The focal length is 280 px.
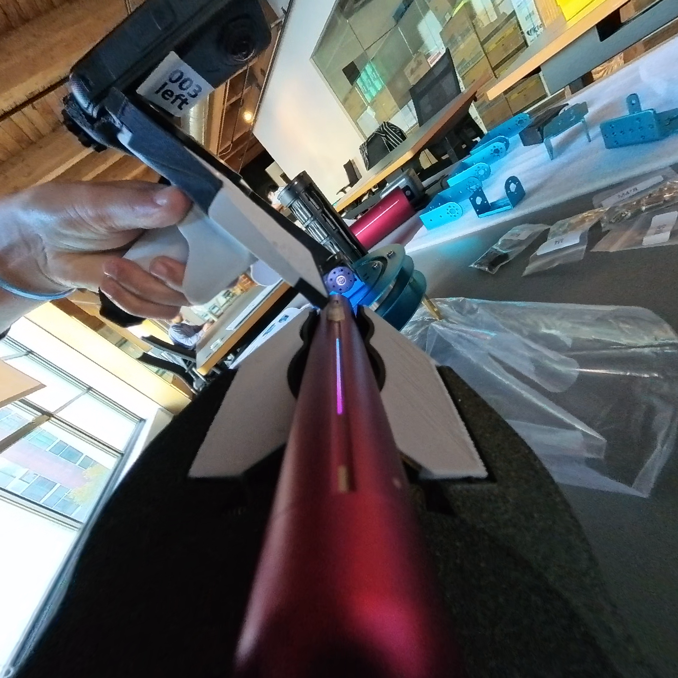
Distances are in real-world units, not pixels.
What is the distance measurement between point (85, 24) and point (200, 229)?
4.271 m

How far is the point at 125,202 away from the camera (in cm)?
13.9

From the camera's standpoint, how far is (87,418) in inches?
134.66

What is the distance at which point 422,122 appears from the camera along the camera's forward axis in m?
2.267

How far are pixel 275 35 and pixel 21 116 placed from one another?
364.0 centimetres

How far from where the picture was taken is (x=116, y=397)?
13.526ft

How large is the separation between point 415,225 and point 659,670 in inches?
20.13

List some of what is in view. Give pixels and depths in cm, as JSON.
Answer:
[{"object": "red cylinder", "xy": [381, 216], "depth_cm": 53.5}, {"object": "red electric screwdriver", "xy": [330, 495], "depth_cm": 4.5}]

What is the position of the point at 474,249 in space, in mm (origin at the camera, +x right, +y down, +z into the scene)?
(140, -93, 295)

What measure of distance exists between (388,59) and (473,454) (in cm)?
536.4

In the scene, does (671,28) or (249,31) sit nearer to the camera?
(249,31)

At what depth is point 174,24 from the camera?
14.0 centimetres

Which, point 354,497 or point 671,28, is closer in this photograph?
point 354,497

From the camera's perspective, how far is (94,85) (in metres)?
0.148

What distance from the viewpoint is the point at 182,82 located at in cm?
16.3

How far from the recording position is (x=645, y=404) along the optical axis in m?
0.114

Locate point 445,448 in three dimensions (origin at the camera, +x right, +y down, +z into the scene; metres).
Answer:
(0.025, 0.026, 0.068)

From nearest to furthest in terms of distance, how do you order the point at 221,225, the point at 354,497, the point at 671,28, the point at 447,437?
1. the point at 354,497
2. the point at 447,437
3. the point at 221,225
4. the point at 671,28
